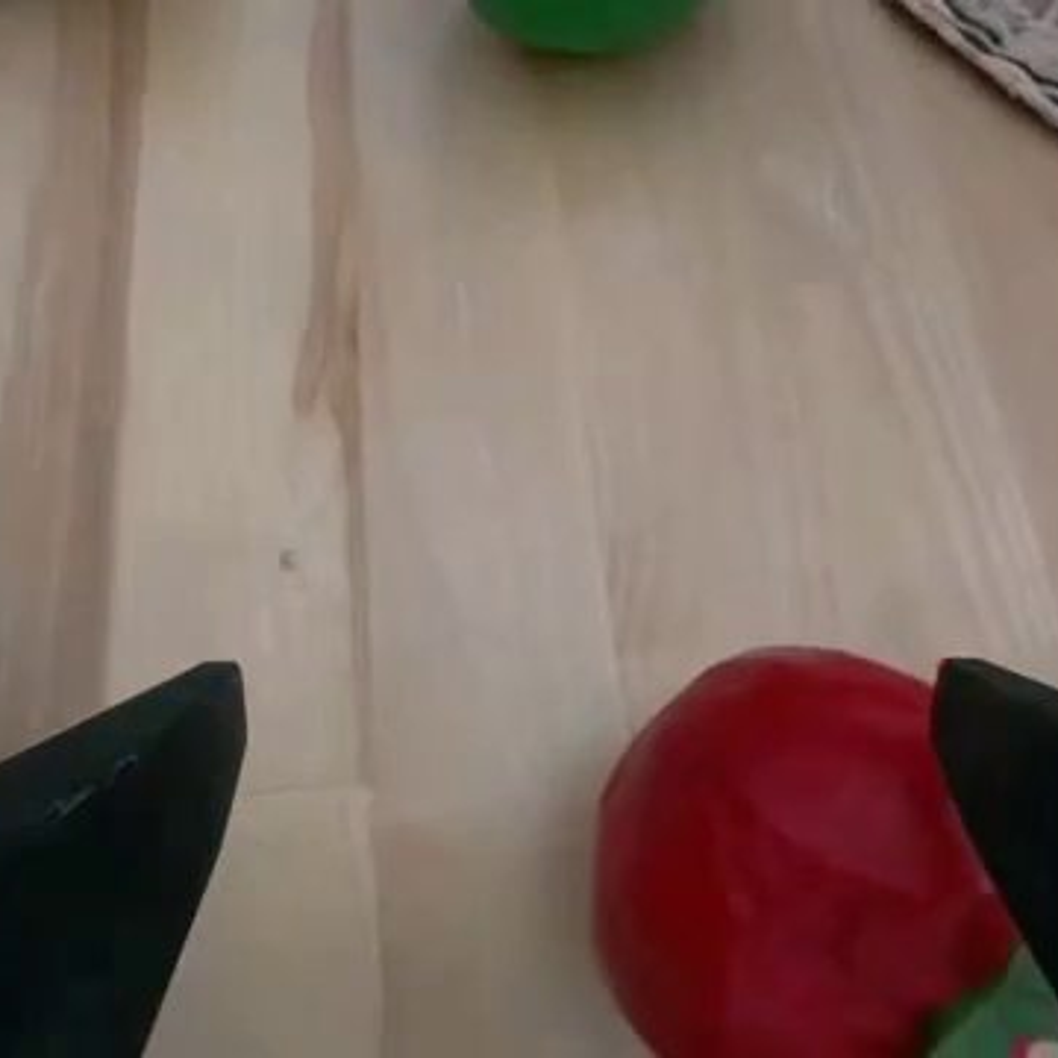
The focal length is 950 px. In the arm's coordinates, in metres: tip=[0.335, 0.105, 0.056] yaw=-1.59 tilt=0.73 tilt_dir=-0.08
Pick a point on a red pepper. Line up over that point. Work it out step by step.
Red pepper: at (800, 912)
Going straight down, the gripper lands at: (530, 768)
Offset right in the picture ~ 0.027 m
Offset up in the picture ~ -0.023 m
Picture right, in the arm's axes = (cos(yaw), sin(yaw)) = (cos(-1.59), sin(-1.59)) = (-0.019, -1.000)
Picture up, in the arm's axes = (-sin(yaw), cos(yaw)) = (1.000, -0.019)
Move = offset right * picture right + offset up * picture up = 0.027 * (-0.019, -1.000) + (-0.023) * (1.000, -0.019) = (-0.024, -0.027) m
New position = tip + move = (0.335, 0.105) + (-0.024, -0.027) = (0.311, 0.078) m
Length of the move = sqrt((-0.024)**2 + (-0.027)**2) = 0.036 m
Lined up already (within 0.02 m)? 0.036 >= 0.02, so no
